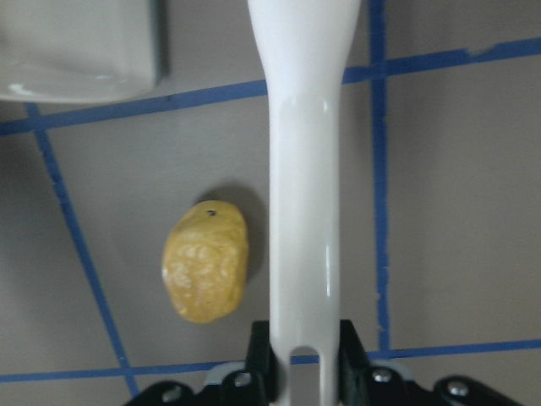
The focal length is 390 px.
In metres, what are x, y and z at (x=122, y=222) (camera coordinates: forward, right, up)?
(0.308, -0.121, -0.018)

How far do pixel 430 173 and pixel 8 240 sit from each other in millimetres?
337

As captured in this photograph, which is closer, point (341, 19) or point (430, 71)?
point (341, 19)

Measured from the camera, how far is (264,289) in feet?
1.071

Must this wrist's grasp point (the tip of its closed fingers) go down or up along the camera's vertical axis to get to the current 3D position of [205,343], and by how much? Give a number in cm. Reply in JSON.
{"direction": "down", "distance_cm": 7.0}

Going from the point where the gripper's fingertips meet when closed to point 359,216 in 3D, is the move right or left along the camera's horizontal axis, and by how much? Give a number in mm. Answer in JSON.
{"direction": "right", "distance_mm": 52}

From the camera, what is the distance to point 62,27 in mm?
251

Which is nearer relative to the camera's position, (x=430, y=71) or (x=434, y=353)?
(x=430, y=71)

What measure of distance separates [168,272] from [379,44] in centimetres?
20.3

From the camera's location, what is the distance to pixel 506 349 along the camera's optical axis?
33.2 centimetres

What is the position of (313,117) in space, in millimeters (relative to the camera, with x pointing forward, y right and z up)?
(131, 13, 28)

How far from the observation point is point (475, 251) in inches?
11.71

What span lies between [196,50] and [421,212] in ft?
0.635

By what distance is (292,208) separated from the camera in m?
0.132

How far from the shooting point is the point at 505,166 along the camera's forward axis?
26.9 centimetres

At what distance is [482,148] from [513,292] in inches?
5.01

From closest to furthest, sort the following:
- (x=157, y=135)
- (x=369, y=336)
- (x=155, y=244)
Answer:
(x=157, y=135) → (x=155, y=244) → (x=369, y=336)

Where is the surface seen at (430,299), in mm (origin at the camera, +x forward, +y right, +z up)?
(318, 126, -81)

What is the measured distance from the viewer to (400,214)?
289 mm

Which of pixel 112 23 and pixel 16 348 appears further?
pixel 16 348

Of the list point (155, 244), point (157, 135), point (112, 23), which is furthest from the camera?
point (155, 244)

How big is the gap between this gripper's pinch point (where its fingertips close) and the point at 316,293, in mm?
40

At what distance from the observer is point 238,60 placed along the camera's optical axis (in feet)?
0.827

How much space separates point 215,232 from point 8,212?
0.180 m

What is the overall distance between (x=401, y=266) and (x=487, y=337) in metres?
0.105

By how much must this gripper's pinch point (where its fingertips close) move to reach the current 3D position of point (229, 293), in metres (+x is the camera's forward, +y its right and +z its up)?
(0.116, -0.043, -0.006)

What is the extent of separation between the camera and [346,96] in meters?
0.257
